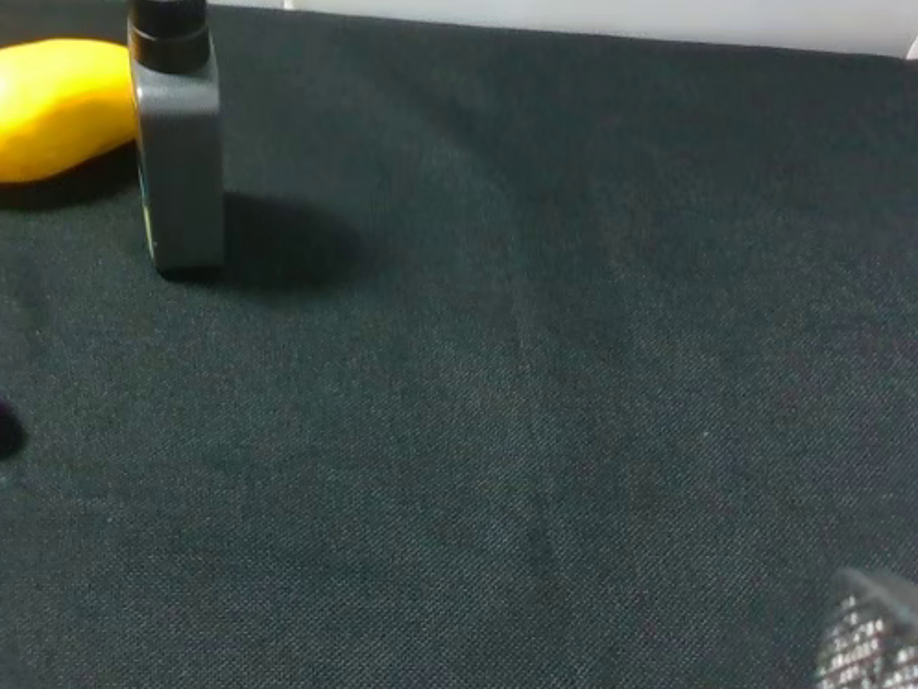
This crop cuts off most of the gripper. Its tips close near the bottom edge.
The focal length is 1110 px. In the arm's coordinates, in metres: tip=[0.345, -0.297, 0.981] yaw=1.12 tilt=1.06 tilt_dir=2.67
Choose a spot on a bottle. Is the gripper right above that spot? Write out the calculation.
Bottle: at (172, 60)
Spot straight below the gripper: below the image
Gap right in the image ≈ -0.070 m
Gap up in the image ≈ 0.327 m
Image right, in the arm's axes = (cos(yaw), sin(yaw)) = (cos(1.12), sin(1.12)) = (0.436, 0.900)
Image up, in the arm's axes = (-sin(yaw), cos(yaw)) = (-0.900, 0.436)
Move = gap right × image right + gap up × image up = -0.070 × (0.436, 0.900) + 0.327 × (-0.900, 0.436) = (-0.325, 0.080) m
Goal = tip + move = (0.345, -0.297) + (-0.325, 0.080) = (0.020, -0.217) m
Length of the move = √((-0.325)² + 0.080²) = 0.335 m
Lined up (within 0.02 m)? 0.335 ≥ 0.02, so no
